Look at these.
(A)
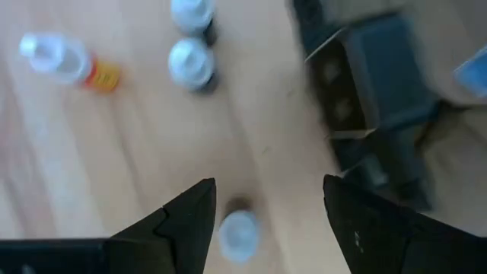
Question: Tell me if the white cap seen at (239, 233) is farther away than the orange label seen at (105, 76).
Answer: No

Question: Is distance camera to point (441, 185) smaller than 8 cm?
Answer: No

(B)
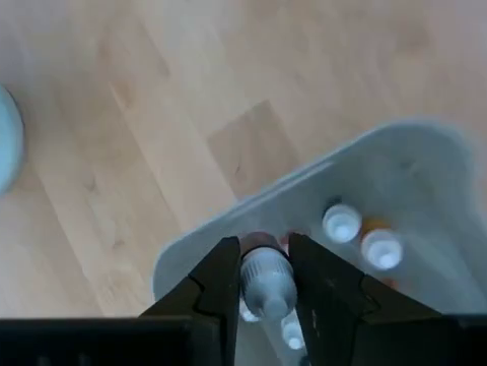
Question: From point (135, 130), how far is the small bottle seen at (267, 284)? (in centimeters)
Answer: ~18.8 cm

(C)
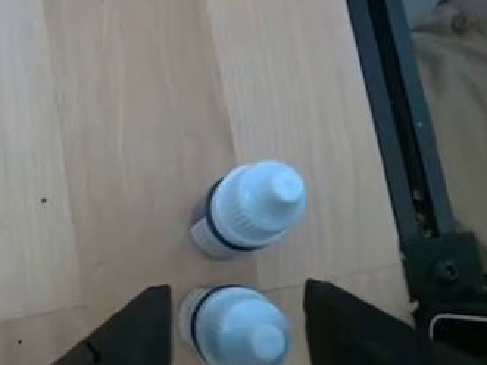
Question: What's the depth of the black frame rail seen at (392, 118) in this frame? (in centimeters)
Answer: ~15.2 cm

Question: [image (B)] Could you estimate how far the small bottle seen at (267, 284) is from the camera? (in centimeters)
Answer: ~8.2 cm

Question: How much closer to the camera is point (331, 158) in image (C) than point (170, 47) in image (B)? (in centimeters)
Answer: 8.4 cm

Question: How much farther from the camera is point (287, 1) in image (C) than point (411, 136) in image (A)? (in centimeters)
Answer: 4.8 cm

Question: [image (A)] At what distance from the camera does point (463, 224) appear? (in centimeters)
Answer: ~14.5 cm

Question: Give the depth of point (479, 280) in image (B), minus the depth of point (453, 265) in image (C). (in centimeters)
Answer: 3.6 cm

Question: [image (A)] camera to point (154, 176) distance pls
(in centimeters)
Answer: ~13.8 cm

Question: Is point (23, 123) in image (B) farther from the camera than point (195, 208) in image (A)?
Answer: Yes

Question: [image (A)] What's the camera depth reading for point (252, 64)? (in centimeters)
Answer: ~13.7 cm

